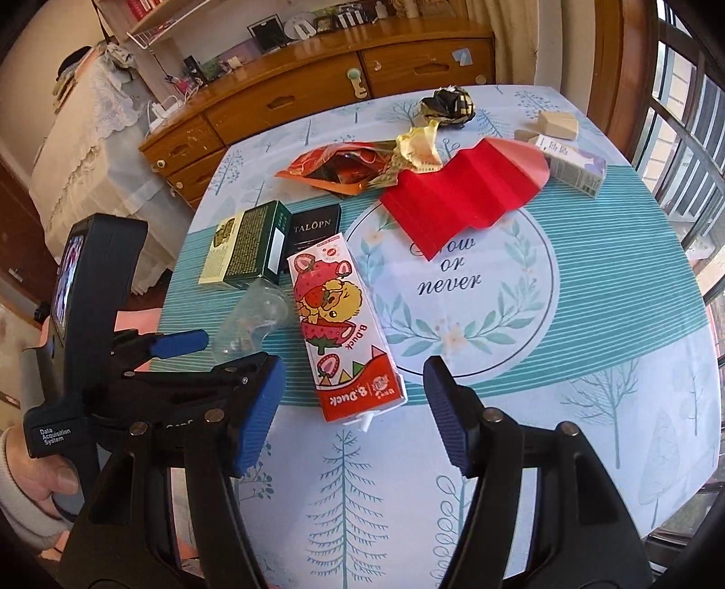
Q1. Tell me the distance between the camera and the spot at column 570, row 227.
A. 12 centimetres
B. 20 centimetres
A1. B

Q2. How do the spot at column 505, row 397 and the spot at column 558, row 158 compare, which is closer to the camera?
A. the spot at column 505, row 397
B. the spot at column 558, row 158
A2. A

Q3. What's the range from the camera to the spot at column 243, row 444?
A. 63 centimetres
B. 7 centimetres
C. 30 centimetres
D. 14 centimetres
A3. B

